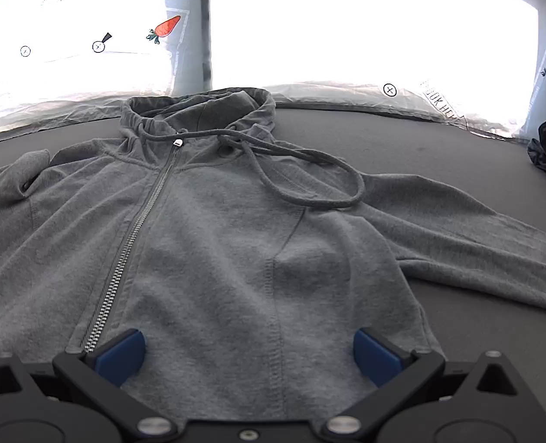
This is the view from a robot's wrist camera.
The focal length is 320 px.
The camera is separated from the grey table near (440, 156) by 420 millimetres.
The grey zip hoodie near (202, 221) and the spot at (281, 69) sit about 459 millimetres from each other.
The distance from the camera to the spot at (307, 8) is 496 millimetres.
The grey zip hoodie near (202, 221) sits 218 millimetres from the camera.
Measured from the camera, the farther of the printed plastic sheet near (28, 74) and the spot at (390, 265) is the printed plastic sheet near (28, 74).
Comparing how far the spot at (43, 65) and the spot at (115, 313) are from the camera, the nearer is the spot at (115, 313).
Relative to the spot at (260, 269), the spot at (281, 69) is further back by 382 millimetres.
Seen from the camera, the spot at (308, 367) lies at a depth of 130 millimetres.
